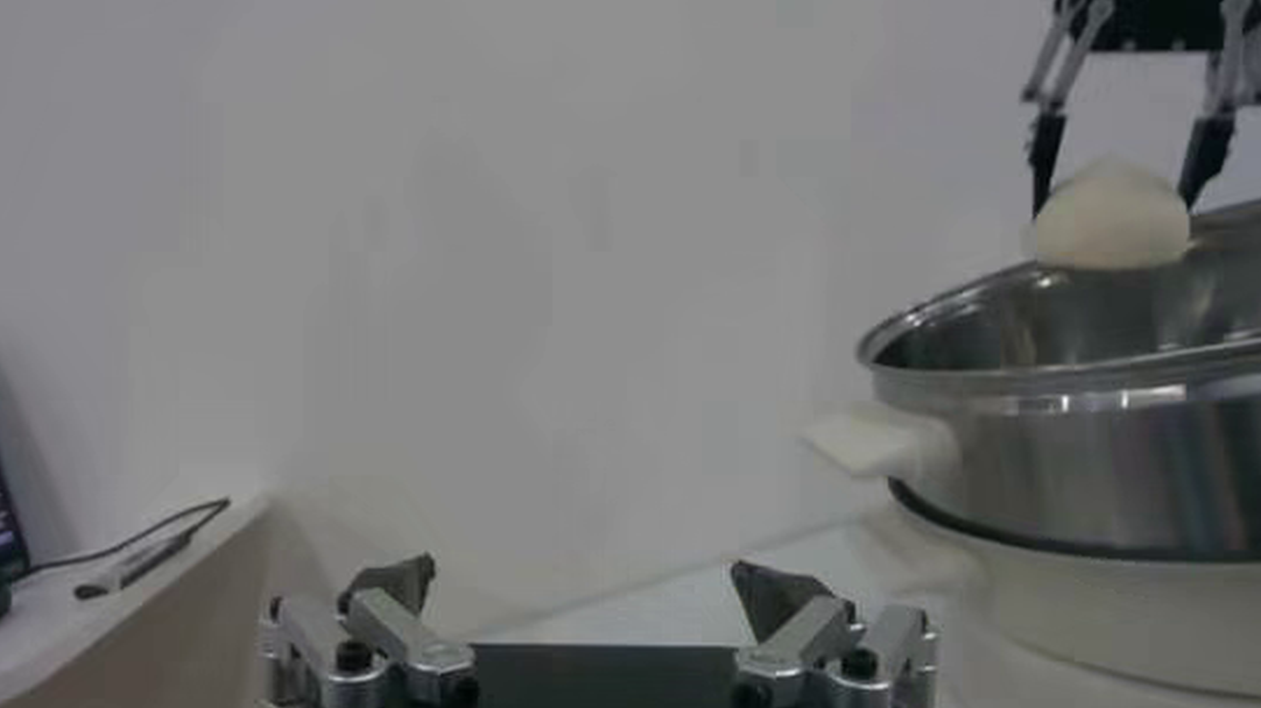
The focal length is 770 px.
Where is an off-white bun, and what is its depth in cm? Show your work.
Location: (1115, 217)
Edges: (1109, 159), (1109, 268)
Apparent size = 268 − 159 = 109 px
Real size ≈ 5.5 cm
Depth = focal length × real size ÷ apparent size = 770 × 5.5 ÷ 109 = 38.9 cm
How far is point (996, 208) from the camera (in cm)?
66.9
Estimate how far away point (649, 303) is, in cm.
70.3
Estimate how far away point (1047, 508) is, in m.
0.285
